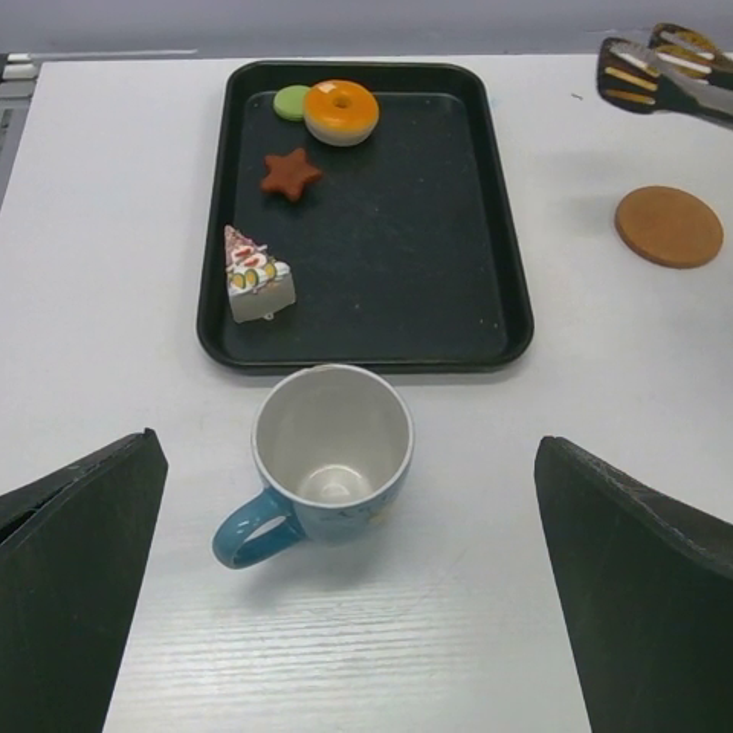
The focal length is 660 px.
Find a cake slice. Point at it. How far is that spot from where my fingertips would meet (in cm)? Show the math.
Where the fingertips would meet: at (351, 447), depth ≈ 14.9 cm
Cake slice: at (261, 290), depth ≈ 46.9 cm
Forward = object depth - fingertip depth = 46.9 - 14.9 = 32.0 cm
Right of the fingertips ≈ -7.3 cm
Down from the fingertips ≈ -7.5 cm
Straight-line distance = sqrt(forward^2 + right^2 + down^2) = sqrt(32.0^2 + (-7.3)^2 + (-7.5)^2) = 33.7 cm
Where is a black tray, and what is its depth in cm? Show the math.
Position in the image: (393, 240)
Edges: (211, 216), (510, 216)
Apparent span = 510 - 211 = 299 px
True span ≈ 24.1 cm
Distance from the camera = focal length * true span / apparent span = 660 * 24.1 / 299 = 53.2 cm
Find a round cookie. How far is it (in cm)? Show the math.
Position in the image: (666, 222)
Edges: (618, 210), (721, 244)
Apparent span = sqrt((721 - 618)^2 + (244 - 210)^2) = 108 px
True span ≈ 8.9 cm
Distance from the camera = focal length * true span / apparent span = 660 * 8.9 / 108 = 54.4 cm
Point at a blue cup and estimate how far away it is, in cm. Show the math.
Position in the image: (333, 420)
Edges: (297, 542), (357, 369)
Apparent span = sqrt((357 - 297)^2 + (542 - 369)^2) = 183 px
True span ≈ 10.3 cm
Distance from the camera = focal length * true span / apparent span = 660 * 10.3 / 183 = 37.1 cm
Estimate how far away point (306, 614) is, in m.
0.389
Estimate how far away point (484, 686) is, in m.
0.372
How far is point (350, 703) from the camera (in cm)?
36.5
